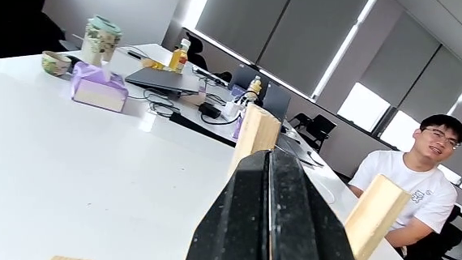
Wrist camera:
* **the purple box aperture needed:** 8 centimeters
